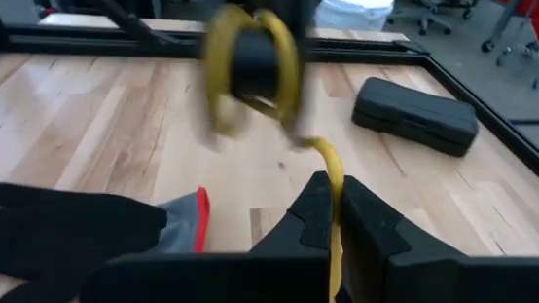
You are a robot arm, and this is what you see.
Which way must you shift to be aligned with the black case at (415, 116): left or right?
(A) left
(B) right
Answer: B
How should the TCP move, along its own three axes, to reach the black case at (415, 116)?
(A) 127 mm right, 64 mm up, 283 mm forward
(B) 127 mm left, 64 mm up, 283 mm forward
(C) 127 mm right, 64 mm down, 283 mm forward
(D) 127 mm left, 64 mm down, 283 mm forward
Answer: C
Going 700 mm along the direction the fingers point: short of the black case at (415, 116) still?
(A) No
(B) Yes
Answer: A
